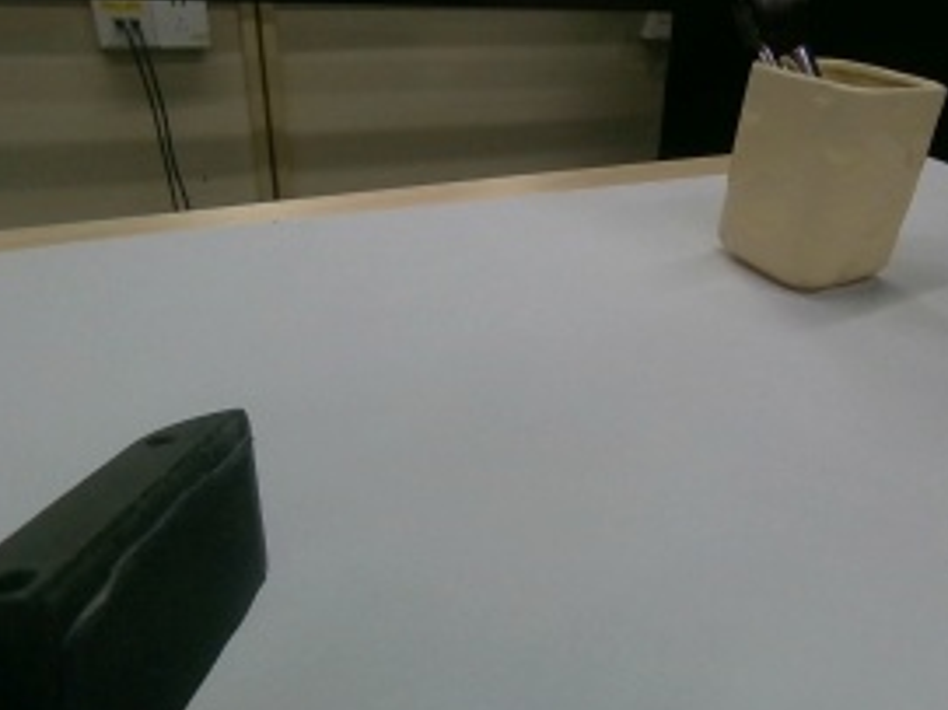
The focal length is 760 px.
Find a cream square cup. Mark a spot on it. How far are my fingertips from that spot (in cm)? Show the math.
Where the fingertips would meet: pixel (604, 440), depth ~ 11.4 cm
Cream square cup: pixel (834, 134), depth ~ 37.1 cm
Ahead = object depth - fingertip depth = 37.1 - 11.4 = 25.7 cm
Right of the fingertips ~ 13.5 cm
Down from the fingertips ~ -13.3 cm
Total distance = sqrt(ahead**2 + right**2 + down**2) = sqrt(25.7**2 + 13.5**2 + (-13.3)**2) = 31.9 cm
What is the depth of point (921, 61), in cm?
101.3
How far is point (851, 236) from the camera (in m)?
0.402
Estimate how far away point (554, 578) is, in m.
0.227
